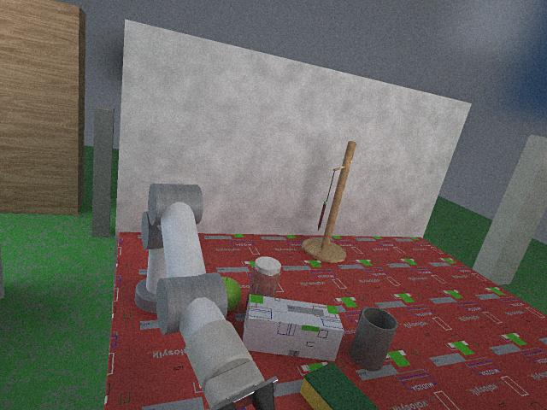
1. dist the mug @ column 373, row 338 to the box @ column 292, row 328?
Roughly 0.156 m
2. Tell me how far into the scene point column 87, row 293 sits, measured from the camera.
Roughly 1.757 m
3. Who is nearer to the camera, point column 99, row 192 or the mug @ column 373, row 338?
The mug @ column 373, row 338
